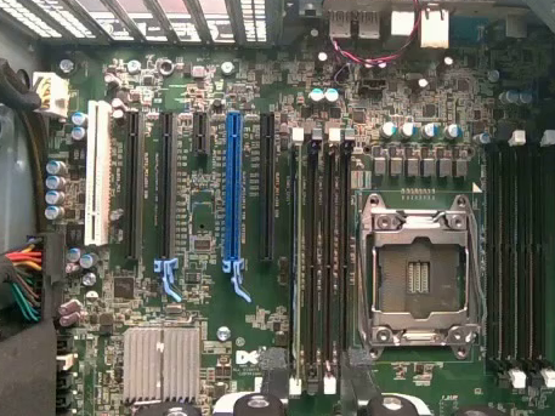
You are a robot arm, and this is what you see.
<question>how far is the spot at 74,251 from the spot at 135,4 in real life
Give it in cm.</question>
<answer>15.0 centimeters</answer>
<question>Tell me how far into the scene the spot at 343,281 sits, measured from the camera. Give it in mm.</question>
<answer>Around 300 millimeters.</answer>
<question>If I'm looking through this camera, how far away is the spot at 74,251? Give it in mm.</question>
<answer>Its depth is about 294 millimeters.</answer>
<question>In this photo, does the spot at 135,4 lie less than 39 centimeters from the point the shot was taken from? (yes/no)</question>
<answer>yes</answer>
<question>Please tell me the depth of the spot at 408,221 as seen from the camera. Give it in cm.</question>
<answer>I'd say 29.8 centimeters.</answer>
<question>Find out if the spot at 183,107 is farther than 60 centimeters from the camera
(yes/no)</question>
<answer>no</answer>
